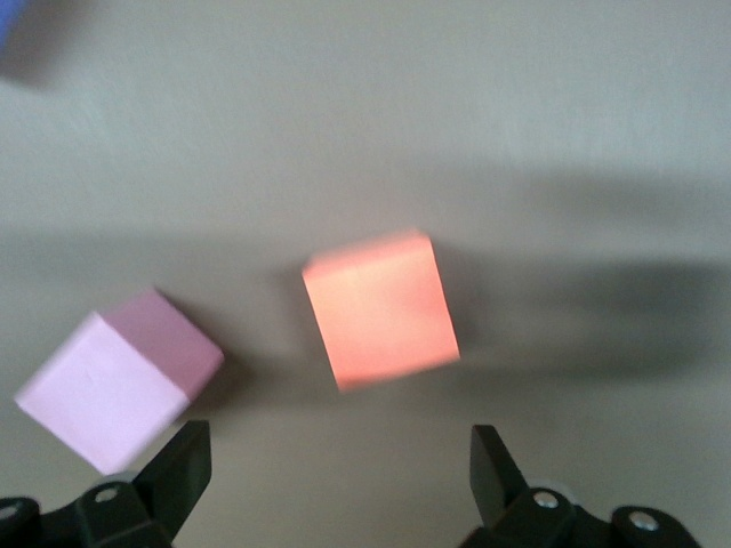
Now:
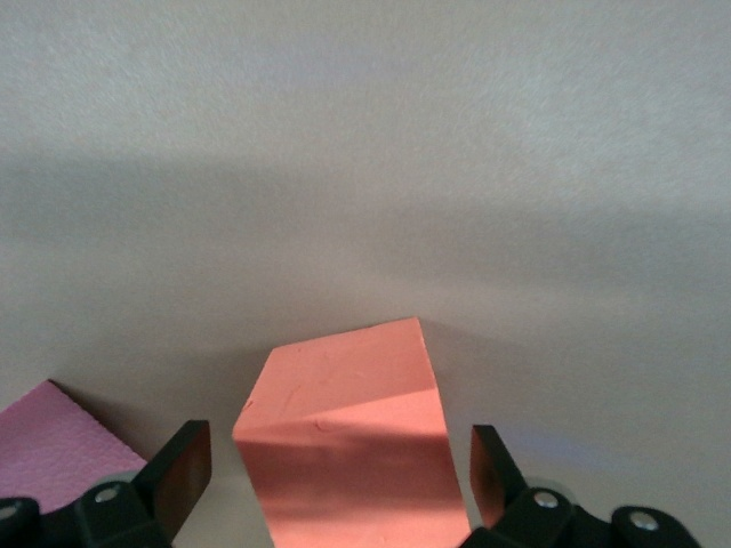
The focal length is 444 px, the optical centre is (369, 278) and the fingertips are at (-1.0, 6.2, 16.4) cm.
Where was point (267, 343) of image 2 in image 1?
[306, 249]
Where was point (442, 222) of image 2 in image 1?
[432, 165]
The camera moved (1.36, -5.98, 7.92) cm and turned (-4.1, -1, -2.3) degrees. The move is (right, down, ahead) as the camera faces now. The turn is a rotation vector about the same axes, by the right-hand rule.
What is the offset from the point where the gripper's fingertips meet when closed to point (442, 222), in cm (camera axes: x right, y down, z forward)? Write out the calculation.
Same point in image 1: (432, 165)
Lens distortion: small
With the camera's turn undone = (432, 165) rotated by (4.1, 1, 2.3) degrees = (447, 133)
Disparity in y = 133 − 222 = -89 px
Pixels from centre = 133 − 278 = -145 px
Depth = (focal length × move down − pixels from centre × move ahead) ÷ disparity = (444 × (-5.98) − (-145) × 7.92) ÷ (-89) = (-2655.12 − (-1148.4)) ÷ (-89) = -1506.72 ÷ (-89) = 16.9 cm
Right of the camera = (x − centre x) × depth ÷ focal length = (442 − 369) × 16.9 ÷ 444 = 2.8 cm
Down from the camera = (y − centre y) × depth ÷ focal length = (222 − 278) × 16.9 ÷ 444 = -2.1 cm
From the fingertips = (right, down, depth) − fingertips = (2.8, -2.1, 16.9) − (-1.0, 6.2, 16.4) = (3.8, -8.3, 0.5) cm
Would closing now pinch that exact spot? no
